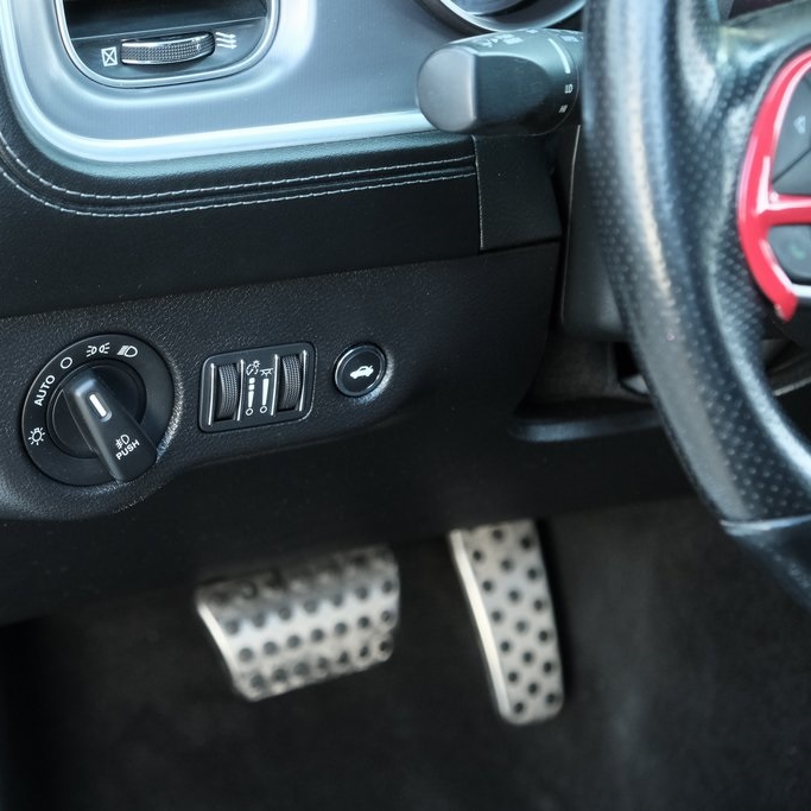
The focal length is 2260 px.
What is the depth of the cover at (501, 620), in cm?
134.2
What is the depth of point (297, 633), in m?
1.28
